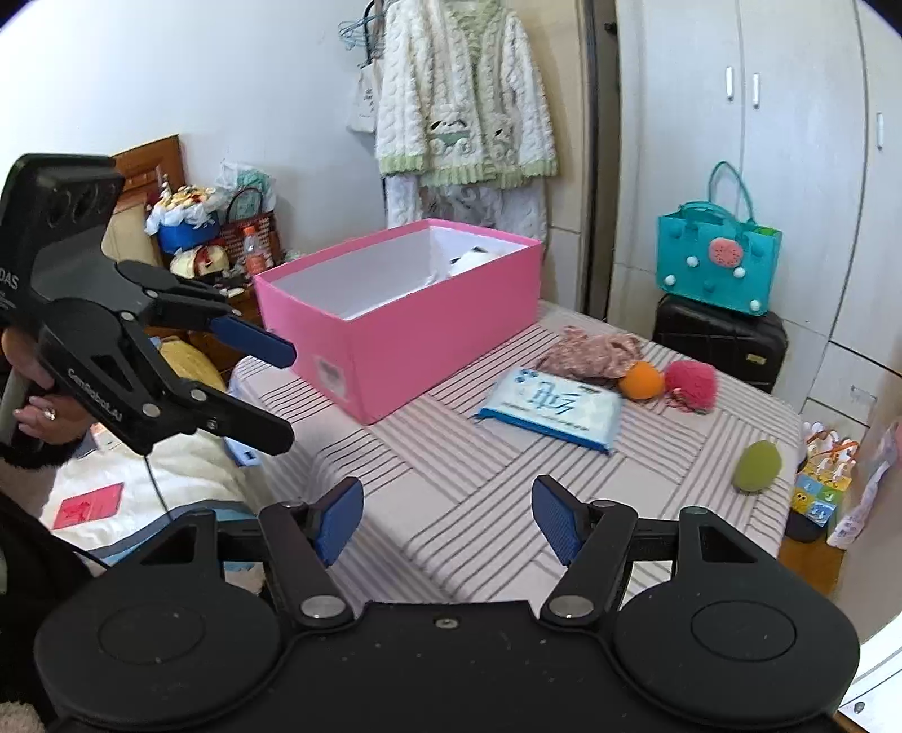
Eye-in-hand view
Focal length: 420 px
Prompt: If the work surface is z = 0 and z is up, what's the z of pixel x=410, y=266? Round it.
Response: 5 cm

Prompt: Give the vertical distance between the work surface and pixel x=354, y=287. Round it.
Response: 5 cm

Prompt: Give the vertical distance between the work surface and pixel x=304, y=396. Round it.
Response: 0 cm

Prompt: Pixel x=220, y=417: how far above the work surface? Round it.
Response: 15 cm

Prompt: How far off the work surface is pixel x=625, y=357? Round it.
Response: 4 cm

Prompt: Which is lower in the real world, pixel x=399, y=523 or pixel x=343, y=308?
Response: Pixel x=399, y=523

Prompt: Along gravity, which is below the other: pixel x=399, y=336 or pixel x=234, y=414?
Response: Pixel x=399, y=336

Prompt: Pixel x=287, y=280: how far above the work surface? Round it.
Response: 9 cm

